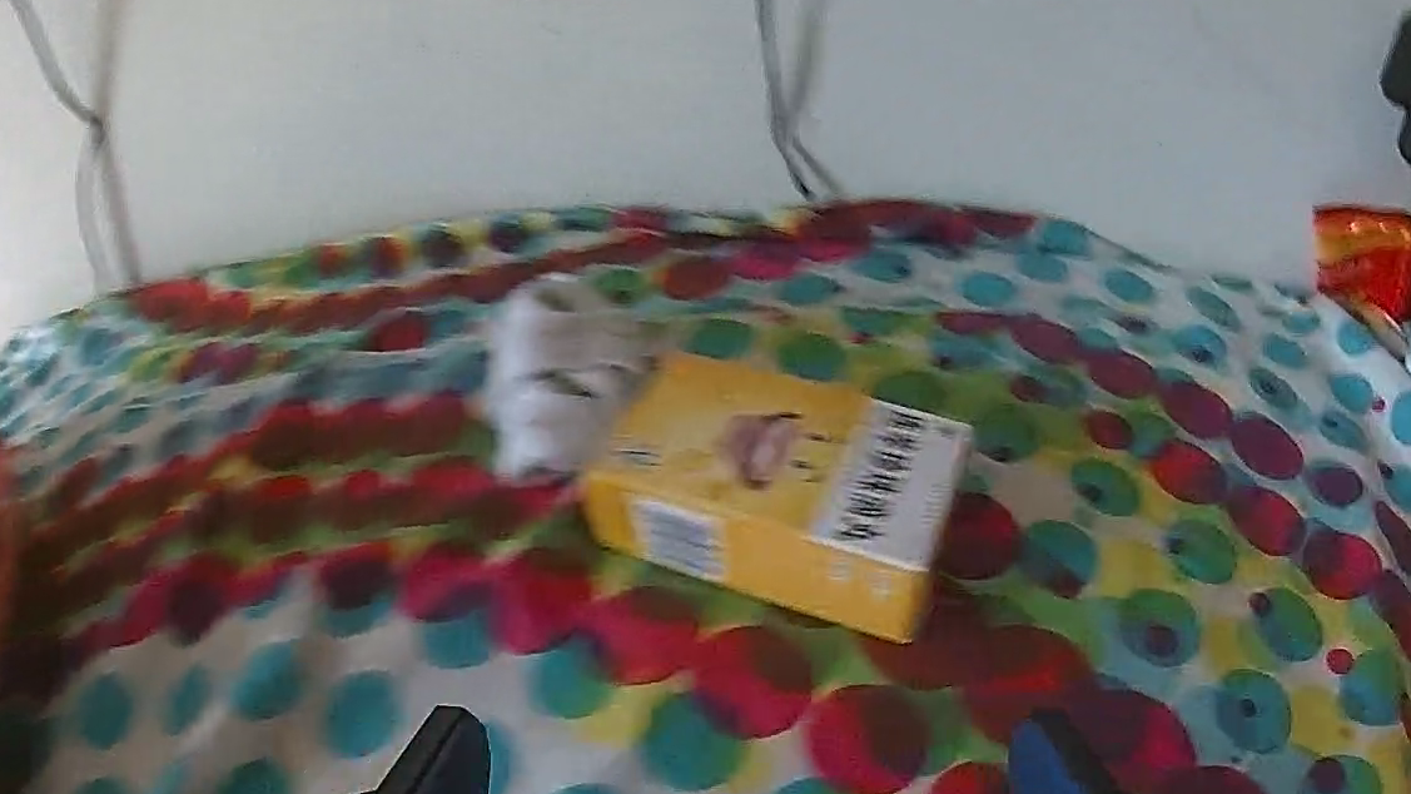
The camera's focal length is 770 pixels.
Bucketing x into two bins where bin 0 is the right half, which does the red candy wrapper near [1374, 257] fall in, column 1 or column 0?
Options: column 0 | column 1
column 0
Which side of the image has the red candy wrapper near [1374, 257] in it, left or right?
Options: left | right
right
